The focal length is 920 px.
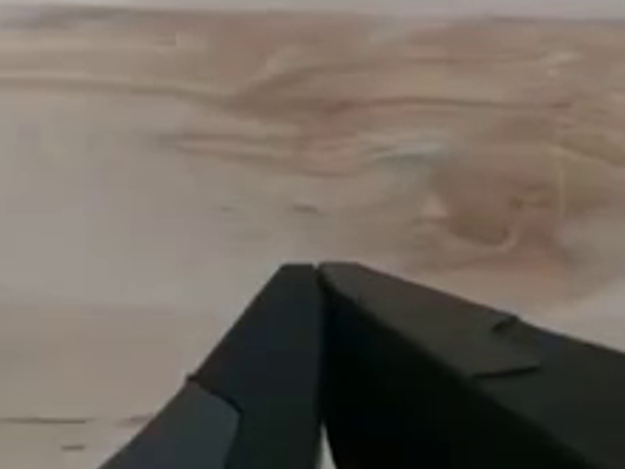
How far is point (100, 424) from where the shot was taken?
0.496 ft

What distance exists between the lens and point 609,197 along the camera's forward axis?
0.480ft

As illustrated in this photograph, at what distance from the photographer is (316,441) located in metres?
0.068

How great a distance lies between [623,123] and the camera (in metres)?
0.143

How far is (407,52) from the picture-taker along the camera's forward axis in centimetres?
13.6

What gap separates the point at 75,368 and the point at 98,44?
2.05 inches

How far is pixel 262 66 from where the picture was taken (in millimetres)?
135

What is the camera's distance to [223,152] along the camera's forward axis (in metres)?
0.139

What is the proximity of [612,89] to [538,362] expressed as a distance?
0.255 feet

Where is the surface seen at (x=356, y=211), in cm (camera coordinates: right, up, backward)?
(0.6, 0.4, -14.3)

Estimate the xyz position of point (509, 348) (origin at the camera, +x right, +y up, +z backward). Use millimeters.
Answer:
(16, -9, -79)

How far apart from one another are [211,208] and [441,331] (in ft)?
0.203

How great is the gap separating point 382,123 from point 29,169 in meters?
0.054

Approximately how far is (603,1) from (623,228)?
0.035 m

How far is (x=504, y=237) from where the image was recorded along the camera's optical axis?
14.7cm

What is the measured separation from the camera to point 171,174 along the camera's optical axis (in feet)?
0.456

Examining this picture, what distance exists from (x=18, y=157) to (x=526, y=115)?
77 mm

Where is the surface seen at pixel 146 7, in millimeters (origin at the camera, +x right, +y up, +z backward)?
(-24, 33, -131)
